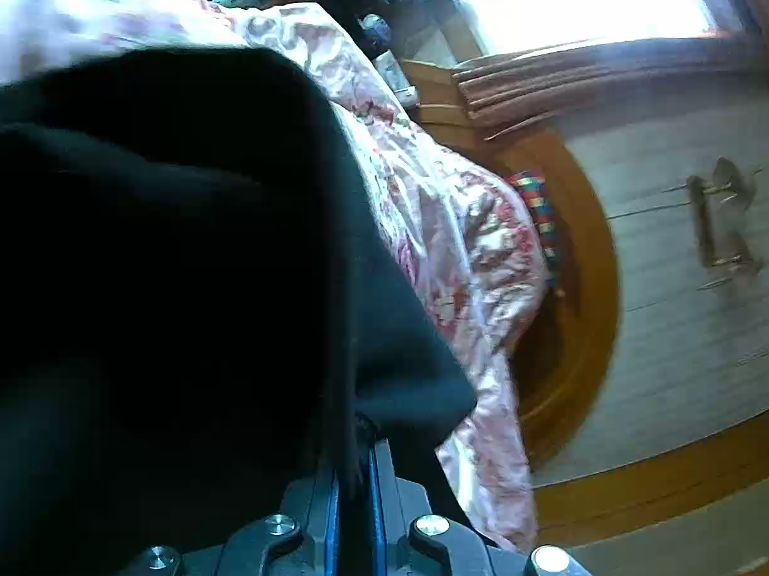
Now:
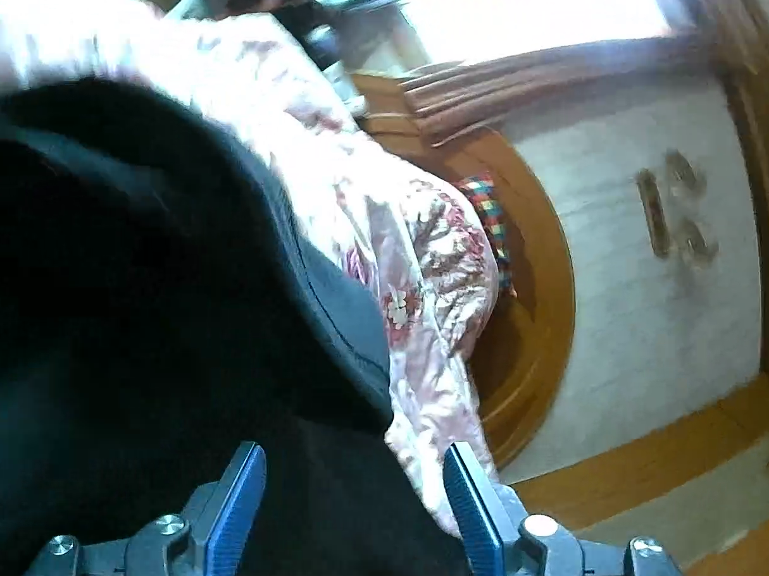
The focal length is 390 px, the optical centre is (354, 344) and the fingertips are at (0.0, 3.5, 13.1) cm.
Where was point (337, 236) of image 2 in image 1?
[389, 229]
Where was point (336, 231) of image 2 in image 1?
[388, 224]
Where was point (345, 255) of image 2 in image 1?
[397, 249]
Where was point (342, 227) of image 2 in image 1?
[394, 220]
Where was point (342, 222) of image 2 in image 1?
[394, 214]
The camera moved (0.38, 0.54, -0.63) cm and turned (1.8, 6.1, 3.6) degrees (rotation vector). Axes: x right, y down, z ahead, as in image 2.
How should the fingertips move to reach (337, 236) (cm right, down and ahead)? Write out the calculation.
Same point in image 1: (389, 229)
Lens distortion: small
With the camera's turn undone = (389, 229) rotated by (-1.8, -6.1, -3.6) degrees = (340, 242)
Disparity in y = 242 − 236 = 6 px, too small to triangulate
Depth by eye ≈ 32.0 cm
Right of the camera ≈ -1.4 cm
Down from the camera ≈ -9.1 cm
Offset = (right, down, depth) − fingertips = (-1.4, -9.1, 32.0) − (0.0, 3.5, 13.1) = (-1.4, -12.6, 18.9) cm
Between the fingers? no
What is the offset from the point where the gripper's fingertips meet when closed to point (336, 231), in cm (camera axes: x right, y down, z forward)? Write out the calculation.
Same point in image 1: (388, 224)
Lens distortion: small
With the camera's turn undone = (388, 224) rotated by (-1.8, -6.1, -3.6) degrees = (339, 237)
Disparity in y = 237 − 231 = 6 px, too small to triangulate
Depth by eye ≈ 32.0 cm
Right of the camera ≈ -1.5 cm
Down from the camera ≈ -9.6 cm
Offset = (right, down, depth) − fingertips = (-1.5, -9.6, 32.0) − (0.0, 3.5, 13.1) = (-1.5, -13.1, 18.9) cm
Between the fingers? no
